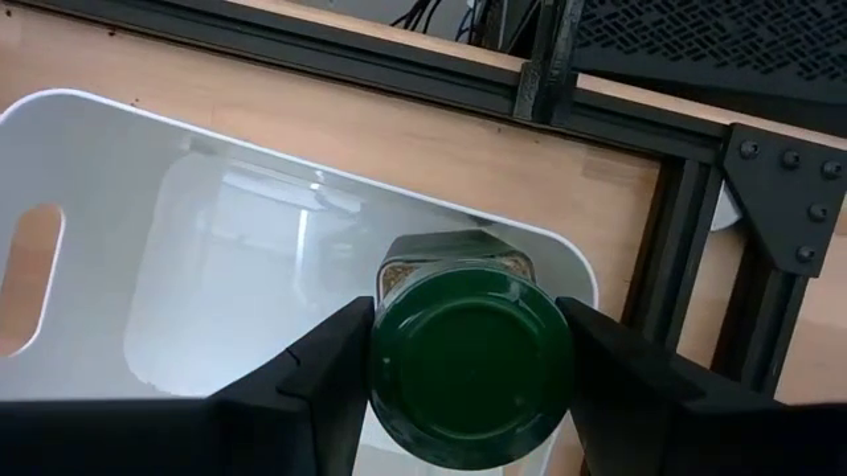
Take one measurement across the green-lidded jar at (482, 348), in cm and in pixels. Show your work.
Actual size ≈ 4.0 cm
Edge pixels: (371, 355), (570, 344)
Apparent size = √((570 - 371)² + (355 - 344)²) = 199 px
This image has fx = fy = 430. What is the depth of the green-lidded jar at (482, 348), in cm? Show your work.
Depth = focal length · actual size / apparent size = 430 · 4.0 / 199 = 8.6 cm
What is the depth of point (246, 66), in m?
0.204
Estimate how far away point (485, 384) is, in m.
0.083
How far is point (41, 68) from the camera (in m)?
0.203
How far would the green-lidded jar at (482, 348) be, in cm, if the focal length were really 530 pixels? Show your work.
Depth = focal length · actual size / apparent size = 530 · 4.0 / 199 = 10.7 cm
